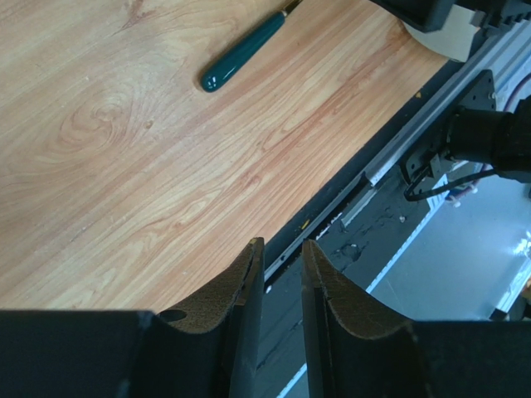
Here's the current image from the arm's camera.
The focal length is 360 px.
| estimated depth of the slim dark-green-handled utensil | 0.25 m. |
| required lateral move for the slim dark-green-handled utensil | Left. |
